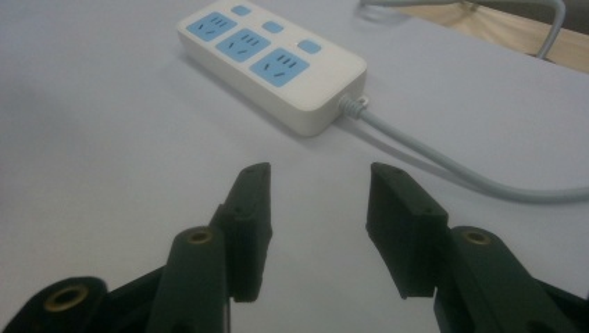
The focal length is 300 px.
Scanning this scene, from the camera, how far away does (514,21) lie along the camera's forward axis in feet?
1.094

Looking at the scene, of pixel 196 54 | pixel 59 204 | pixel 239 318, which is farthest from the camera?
pixel 196 54

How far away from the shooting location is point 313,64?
8.92 inches

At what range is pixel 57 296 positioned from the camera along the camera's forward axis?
0.057m

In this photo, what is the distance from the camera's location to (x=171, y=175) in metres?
0.212

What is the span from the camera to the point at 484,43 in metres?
0.277

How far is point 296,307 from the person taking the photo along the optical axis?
0.532 ft

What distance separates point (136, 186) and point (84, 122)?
87 mm

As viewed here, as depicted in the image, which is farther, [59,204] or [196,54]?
[196,54]

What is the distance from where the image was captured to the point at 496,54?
0.878 feet

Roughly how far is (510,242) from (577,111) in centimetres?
13.4

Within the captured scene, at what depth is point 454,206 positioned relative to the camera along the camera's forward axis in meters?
0.190

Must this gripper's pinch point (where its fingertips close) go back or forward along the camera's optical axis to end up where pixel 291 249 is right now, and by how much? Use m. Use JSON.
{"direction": "forward", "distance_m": 0.067}

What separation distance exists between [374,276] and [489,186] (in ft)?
0.317

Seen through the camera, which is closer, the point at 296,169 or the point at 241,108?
the point at 296,169

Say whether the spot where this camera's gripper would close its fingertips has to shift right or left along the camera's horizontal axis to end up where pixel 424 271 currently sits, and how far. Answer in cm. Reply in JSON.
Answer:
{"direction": "right", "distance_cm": 2.4}

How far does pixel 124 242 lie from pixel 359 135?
0.569 ft

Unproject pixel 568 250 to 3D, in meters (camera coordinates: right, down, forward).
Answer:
(0.159, 0.048, 0.172)

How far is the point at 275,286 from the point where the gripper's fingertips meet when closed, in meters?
0.083

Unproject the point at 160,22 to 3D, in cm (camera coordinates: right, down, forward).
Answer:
(-14.2, -15.5, 31.9)

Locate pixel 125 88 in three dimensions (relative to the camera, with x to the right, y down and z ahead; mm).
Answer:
(-148, -70, 264)

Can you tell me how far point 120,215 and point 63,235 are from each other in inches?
1.40

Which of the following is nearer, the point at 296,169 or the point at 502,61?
the point at 296,169

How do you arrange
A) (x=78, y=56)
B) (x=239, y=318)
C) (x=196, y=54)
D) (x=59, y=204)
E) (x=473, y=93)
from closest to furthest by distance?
(x=239, y=318) → (x=59, y=204) → (x=473, y=93) → (x=196, y=54) → (x=78, y=56)

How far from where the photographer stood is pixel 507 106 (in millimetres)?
234

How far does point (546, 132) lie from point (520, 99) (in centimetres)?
3.5

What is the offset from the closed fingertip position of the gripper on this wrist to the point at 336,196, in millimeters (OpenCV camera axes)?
(19, 11, 85)
